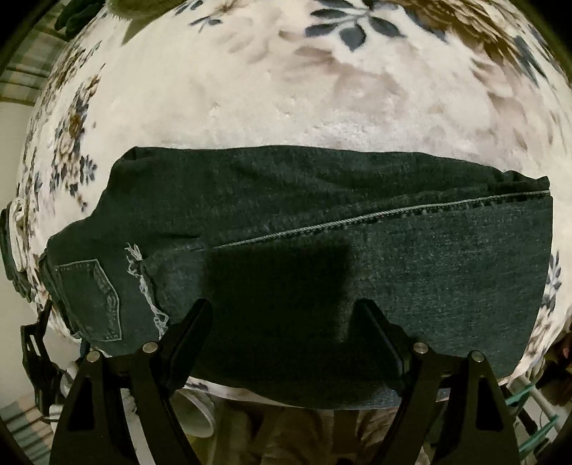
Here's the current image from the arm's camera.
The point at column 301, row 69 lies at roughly 0.112 meters from the camera.
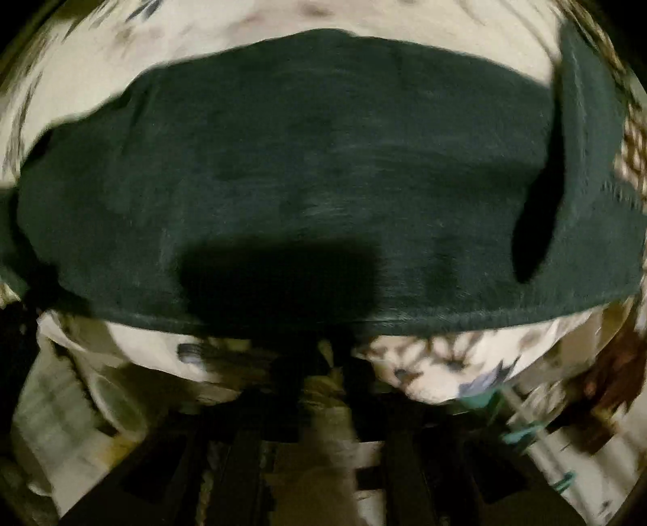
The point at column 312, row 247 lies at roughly 0.116 meters from the camera.
